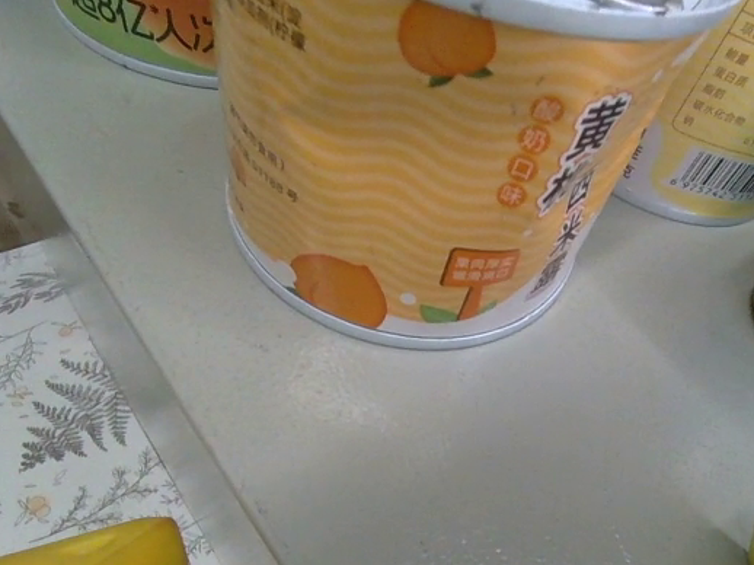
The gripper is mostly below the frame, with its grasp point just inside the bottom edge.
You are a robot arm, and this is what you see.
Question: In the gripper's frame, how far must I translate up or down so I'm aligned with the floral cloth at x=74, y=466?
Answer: The gripper should go 18.8 cm down.

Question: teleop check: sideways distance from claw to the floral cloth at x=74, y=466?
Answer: Probably 27.4 cm left.

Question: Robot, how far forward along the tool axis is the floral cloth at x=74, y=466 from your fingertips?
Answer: It's 24.8 cm.

